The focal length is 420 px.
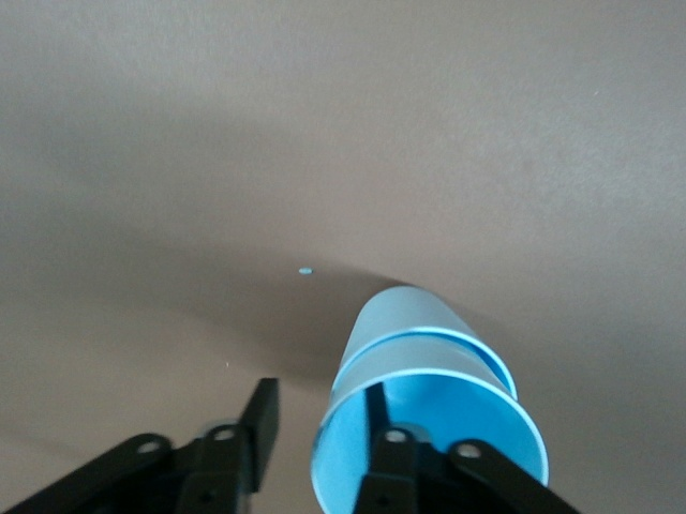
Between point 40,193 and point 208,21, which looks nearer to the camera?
point 208,21

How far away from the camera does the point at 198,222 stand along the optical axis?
23.4 cm

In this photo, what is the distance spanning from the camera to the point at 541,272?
0.762 feet

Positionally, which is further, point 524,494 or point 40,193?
point 40,193

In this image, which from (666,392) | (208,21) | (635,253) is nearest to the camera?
(208,21)

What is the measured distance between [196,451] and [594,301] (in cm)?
22.1

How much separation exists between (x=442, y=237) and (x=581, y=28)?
12.1 cm

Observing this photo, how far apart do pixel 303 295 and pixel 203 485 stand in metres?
0.16

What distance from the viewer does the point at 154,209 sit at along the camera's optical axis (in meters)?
0.23

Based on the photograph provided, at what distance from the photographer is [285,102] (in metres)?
0.21

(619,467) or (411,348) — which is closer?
(411,348)

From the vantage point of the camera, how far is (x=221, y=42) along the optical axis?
208 mm

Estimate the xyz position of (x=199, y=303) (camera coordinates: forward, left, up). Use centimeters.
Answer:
(24.6, 8.7, -2.5)

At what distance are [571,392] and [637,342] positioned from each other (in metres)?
0.05

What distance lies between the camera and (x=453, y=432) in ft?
0.62

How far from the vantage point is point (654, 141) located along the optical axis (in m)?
0.21

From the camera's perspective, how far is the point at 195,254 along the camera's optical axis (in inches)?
9.39

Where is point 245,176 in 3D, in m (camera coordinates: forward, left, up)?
(0.226, 0.055, 0.046)

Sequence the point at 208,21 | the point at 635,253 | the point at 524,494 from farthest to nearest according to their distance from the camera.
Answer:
the point at 635,253, the point at 208,21, the point at 524,494

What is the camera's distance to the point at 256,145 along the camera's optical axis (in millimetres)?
221

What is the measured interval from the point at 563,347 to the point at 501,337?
0.04 m

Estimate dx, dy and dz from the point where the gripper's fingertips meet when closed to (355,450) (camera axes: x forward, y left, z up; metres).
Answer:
(0.004, -0.014, -0.014)

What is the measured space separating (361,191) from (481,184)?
0.06 m

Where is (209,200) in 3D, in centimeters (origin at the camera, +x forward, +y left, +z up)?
(23.0, 7.6, 3.4)

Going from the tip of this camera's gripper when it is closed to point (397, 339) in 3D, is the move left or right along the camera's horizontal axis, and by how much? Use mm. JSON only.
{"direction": "right", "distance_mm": 29}

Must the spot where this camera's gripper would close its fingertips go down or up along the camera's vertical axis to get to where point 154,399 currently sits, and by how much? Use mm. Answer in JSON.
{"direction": "down", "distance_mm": 27}

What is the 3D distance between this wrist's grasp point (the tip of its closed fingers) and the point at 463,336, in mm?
66
